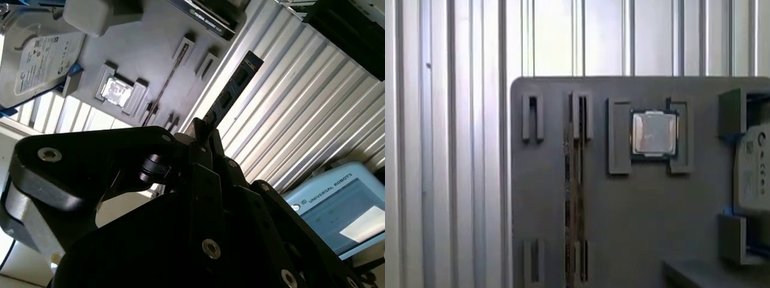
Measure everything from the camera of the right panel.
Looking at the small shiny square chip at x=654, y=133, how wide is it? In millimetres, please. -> 34
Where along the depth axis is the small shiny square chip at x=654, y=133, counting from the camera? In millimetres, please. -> 345
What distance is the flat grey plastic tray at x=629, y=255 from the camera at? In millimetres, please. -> 360
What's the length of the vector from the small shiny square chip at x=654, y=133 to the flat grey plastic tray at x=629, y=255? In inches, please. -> 3.8
